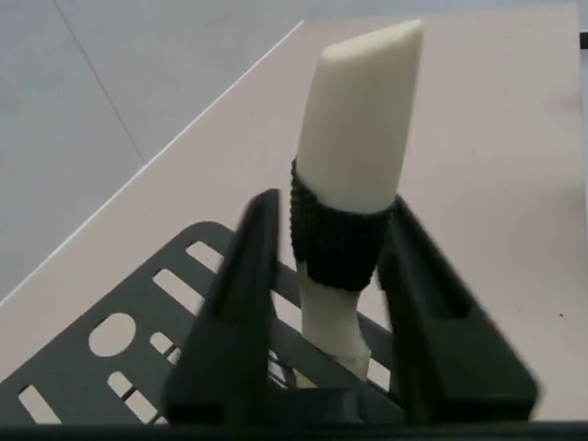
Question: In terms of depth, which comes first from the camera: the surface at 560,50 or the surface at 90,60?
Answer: the surface at 90,60

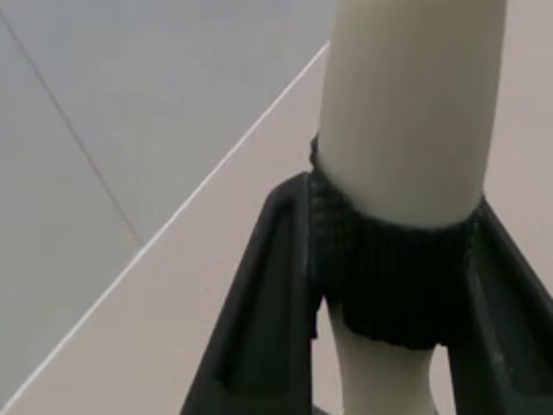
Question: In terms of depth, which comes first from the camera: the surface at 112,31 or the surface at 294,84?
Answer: the surface at 112,31

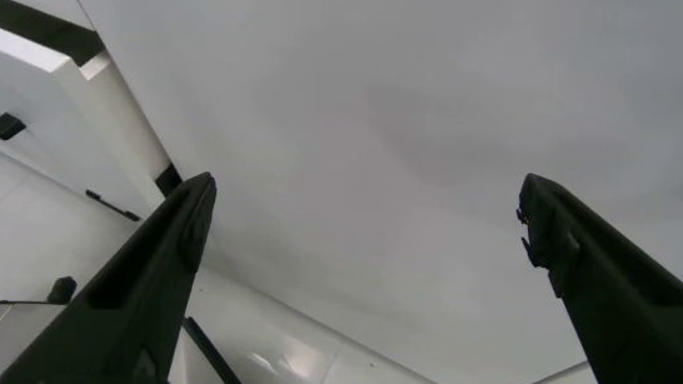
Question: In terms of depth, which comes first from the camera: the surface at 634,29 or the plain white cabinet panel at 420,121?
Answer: the surface at 634,29

